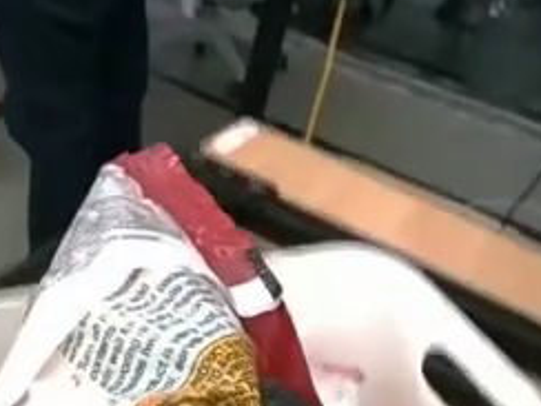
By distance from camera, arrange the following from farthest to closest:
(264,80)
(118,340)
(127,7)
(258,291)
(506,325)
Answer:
(264,80)
(127,7)
(506,325)
(258,291)
(118,340)

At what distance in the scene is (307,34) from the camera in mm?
3055

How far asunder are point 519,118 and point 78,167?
6.887 ft

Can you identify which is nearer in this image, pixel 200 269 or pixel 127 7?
pixel 200 269

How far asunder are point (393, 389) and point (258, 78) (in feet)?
5.916

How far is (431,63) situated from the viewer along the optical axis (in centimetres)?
314.4

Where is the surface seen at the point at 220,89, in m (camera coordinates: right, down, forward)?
(-0.180, -0.381, 2.509)

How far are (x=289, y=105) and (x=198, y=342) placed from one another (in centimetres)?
249.0

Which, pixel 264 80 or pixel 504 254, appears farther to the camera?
pixel 264 80

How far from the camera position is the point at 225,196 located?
1.328 feet

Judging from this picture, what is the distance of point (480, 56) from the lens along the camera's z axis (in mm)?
3309

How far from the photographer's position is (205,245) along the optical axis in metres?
0.128

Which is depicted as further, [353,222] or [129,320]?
[353,222]

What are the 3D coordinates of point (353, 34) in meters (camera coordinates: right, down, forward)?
(0.339, -0.714, 3.258)

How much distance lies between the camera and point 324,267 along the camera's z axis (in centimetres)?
27.5

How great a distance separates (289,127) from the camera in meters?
2.433

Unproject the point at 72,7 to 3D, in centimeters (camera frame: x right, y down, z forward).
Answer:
(-30.9, -30.0, 111.2)

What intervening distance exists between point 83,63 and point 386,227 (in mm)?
849

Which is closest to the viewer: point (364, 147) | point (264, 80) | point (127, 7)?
point (127, 7)

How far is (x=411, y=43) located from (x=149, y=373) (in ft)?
10.918

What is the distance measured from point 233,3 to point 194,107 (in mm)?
367

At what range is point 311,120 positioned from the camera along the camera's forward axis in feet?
8.183

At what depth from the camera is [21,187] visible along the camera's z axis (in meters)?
1.808
